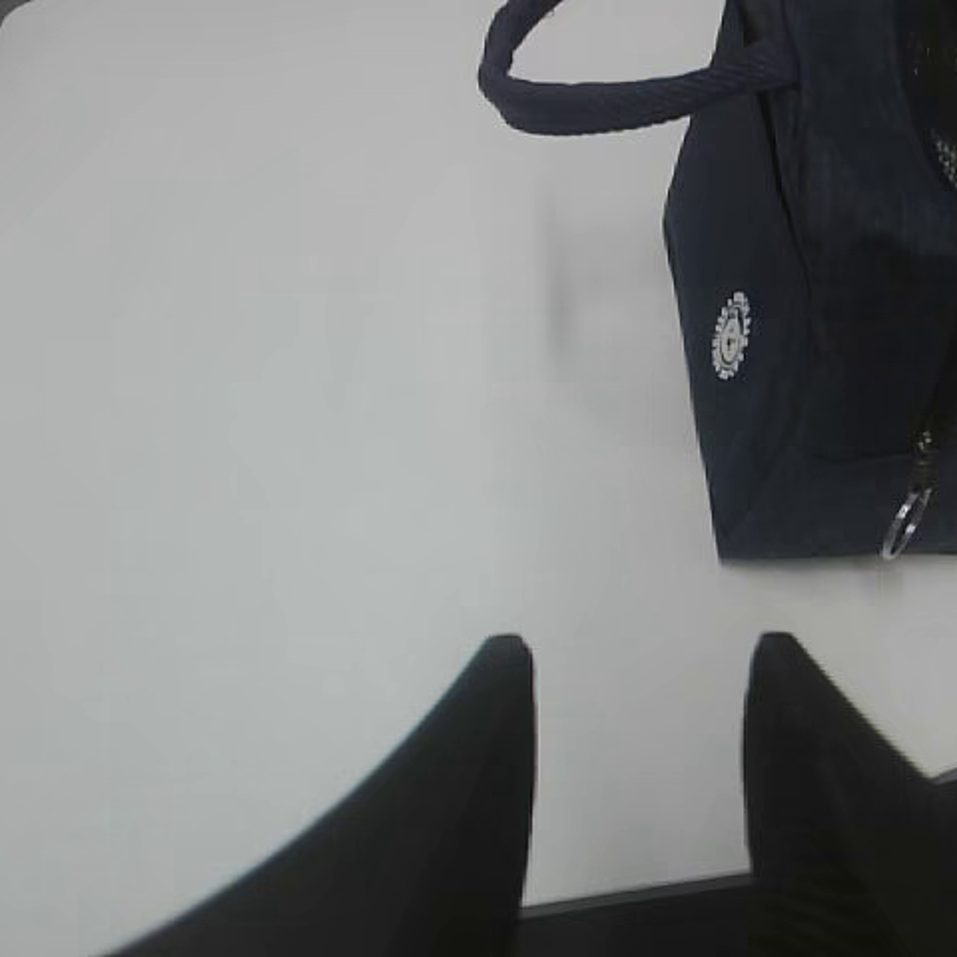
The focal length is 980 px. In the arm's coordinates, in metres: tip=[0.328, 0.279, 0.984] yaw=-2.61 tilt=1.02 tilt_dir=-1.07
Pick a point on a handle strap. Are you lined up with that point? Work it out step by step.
Handle strap: pixel (533, 108)
Where the gripper would land, going straight down: below the image
Gap right in the image ≈ -0.029 m
Gap up in the image ≈ 0.245 m
Image right, in the arm's axes = (cos(yaw), sin(yaw)) = (cos(-2.61), sin(-2.61)) = (-0.862, -0.507)
Image up, in the arm's axes = (-sin(yaw), cos(yaw)) = (0.507, -0.862)
Move = gap right × image right + gap up × image up = -0.029 × (-0.862, -0.507) + 0.245 × (0.507, -0.862) = (0.149, -0.196) m
Target = tip + move = (0.328, 0.279) + (0.149, -0.196) = (0.477, 0.083) m
Length of the move = √(0.149² + (-0.196)²) = 0.246 m
Lined up (within 0.02 m)? 0.246 ≥ 0.02, so no
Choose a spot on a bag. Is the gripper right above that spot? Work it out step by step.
Bag: pixel (914, 214)
Where the gripper would land, going straight down: below the image
Gap right in the image ≈ 0.085 m
Gap up in the image ≈ 0.178 m
Image right, in the arm's axes = (cos(yaw), sin(yaw)) = (cos(-2.61), sin(-2.61)) = (-0.862, -0.507)
Image up, in the arm's axes = (-sin(yaw), cos(yaw)) = (0.507, -0.862)
Move = gap right × image right + gap up × image up = 0.085 × (-0.862, -0.507) + 0.178 × (0.507, -0.862) = (0.017, -0.197) m
Target = tip + move = (0.328, 0.279) + (0.017, -0.197) = (0.345, 0.082) m
Length of the move = √(0.017² + (-0.197)²) = 0.198 m
Lined up (within 0.02 m)? 0.198 ≥ 0.02, so no
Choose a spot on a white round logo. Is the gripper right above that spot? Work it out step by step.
White round logo: pixel (736, 319)
Where the gripper would land, going straight down: below the image
Gap right in the image ≈ 0.050 m
Gap up in the image ≈ 0.226 m
Image right, in the arm's axes = (cos(yaw), sin(yaw)) = (cos(-2.61), sin(-2.61)) = (-0.862, -0.507)
Image up, in the arm's axes = (-sin(yaw), cos(yaw)) = (0.507, -0.862)
Move = gap right × image right + gap up × image up = 0.050 × (-0.862, -0.507) + 0.226 × (0.507, -0.862) = (0.071, -0.220) m
Target = tip + move = (0.328, 0.279) + (0.071, -0.220) = (0.399, 0.059) m
Length of the move = √(0.071² + (-0.220)²) = 0.231 m
Lined up (within 0.02 m)? 0.231 ≥ 0.02, so no
